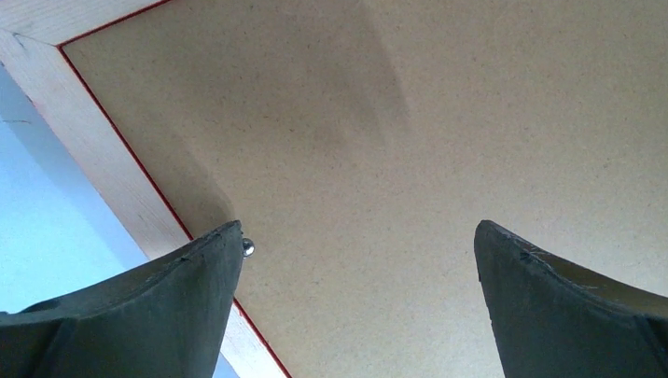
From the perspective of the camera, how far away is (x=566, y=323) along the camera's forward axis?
3.16 inches

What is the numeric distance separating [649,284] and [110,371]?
0.304 m

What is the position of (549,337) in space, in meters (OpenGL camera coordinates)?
(0.049, -0.034, -0.088)

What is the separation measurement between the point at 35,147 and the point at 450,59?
0.163 m

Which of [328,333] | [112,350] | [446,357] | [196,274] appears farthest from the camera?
[446,357]

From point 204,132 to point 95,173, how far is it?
1.49 inches

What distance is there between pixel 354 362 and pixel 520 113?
0.475 ft

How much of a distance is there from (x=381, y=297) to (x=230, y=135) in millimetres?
101

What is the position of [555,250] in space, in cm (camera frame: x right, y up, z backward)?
(12.4, -3.5, -21.7)

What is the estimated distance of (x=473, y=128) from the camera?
0.600 ft

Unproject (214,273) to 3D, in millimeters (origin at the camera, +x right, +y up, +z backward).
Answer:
(-36, -25, -125)

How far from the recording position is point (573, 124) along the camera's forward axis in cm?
19.9

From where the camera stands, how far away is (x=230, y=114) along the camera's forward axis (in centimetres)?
15.0

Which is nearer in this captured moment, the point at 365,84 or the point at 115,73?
the point at 115,73

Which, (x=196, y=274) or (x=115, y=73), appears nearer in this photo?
(x=196, y=274)

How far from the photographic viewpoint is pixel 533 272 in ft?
0.313

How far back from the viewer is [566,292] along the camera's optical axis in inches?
3.15

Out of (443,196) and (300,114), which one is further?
(443,196)

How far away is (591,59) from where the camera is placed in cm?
19.2

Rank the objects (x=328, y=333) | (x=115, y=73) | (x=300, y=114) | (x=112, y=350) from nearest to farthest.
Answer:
(x=112, y=350)
(x=115, y=73)
(x=300, y=114)
(x=328, y=333)

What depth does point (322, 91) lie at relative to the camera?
158mm

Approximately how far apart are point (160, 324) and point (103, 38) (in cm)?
9.7

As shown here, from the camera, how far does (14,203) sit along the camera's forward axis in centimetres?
15.1
